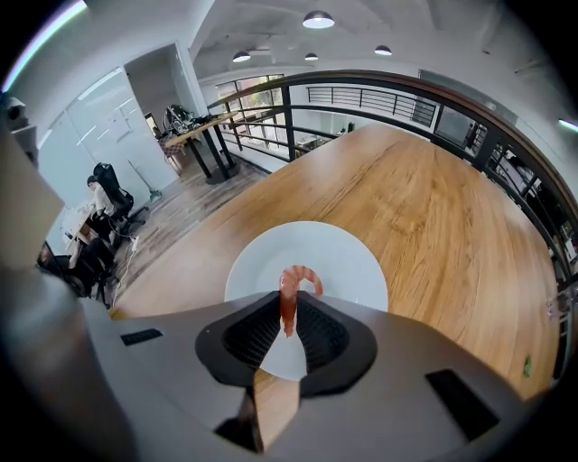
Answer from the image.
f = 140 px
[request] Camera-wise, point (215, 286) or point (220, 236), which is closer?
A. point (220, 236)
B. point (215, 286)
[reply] B
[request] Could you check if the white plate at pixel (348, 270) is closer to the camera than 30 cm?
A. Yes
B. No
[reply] A
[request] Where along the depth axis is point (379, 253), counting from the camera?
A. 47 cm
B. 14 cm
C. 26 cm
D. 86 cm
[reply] B
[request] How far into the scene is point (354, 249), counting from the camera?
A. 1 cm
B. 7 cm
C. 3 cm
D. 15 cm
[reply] D
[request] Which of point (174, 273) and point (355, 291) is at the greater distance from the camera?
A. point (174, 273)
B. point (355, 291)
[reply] A
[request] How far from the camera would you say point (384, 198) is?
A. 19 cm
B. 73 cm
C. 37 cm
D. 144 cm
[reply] A
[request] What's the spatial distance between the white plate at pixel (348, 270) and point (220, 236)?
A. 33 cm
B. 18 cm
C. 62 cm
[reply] B
